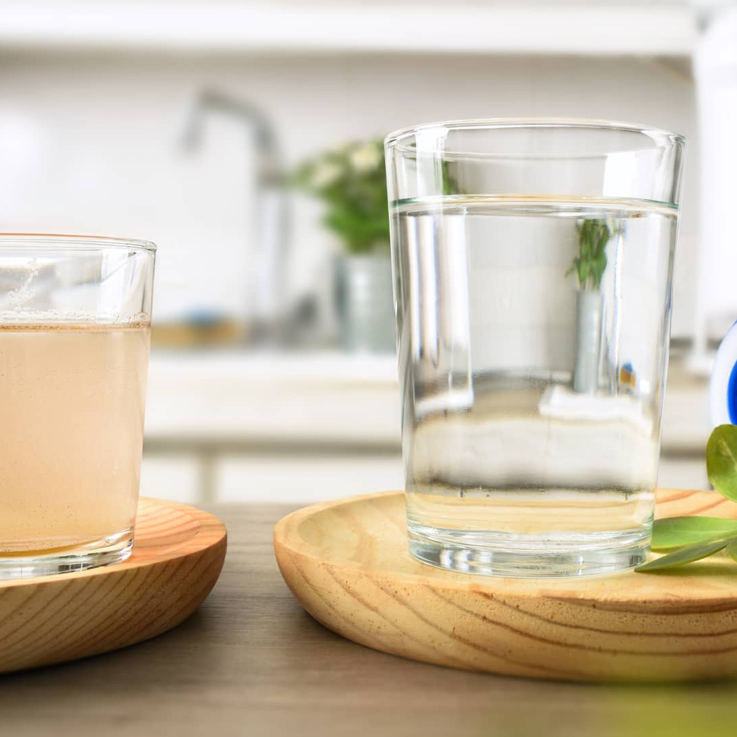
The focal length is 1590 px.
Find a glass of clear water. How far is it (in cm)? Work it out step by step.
Location: (532, 338)
Endpoints: (528, 575), (536, 120)
Apparent size = √((536 − 528)² + (575 − 120)²) = 455 px
Actual size ≈ 12.6 cm
Depth = focal length × actual size / apparent size = 1590 × 12.6 / 455 = 44.0 cm
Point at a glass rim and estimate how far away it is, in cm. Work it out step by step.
Location: (532, 123)
Endpoints: (384, 138), (682, 135)
Apparent size = √((682 − 384)² + (138 − 135)²) = 298 px
Actual size ≈ 8.1 cm
Depth = focal length × actual size / apparent size = 1590 × 8.1 / 298 = 43.2 cm
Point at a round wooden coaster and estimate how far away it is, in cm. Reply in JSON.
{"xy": [621, 605], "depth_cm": 37.1}
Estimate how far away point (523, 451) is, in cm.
43.8
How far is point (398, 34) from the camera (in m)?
1.380
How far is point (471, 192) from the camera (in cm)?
43.8
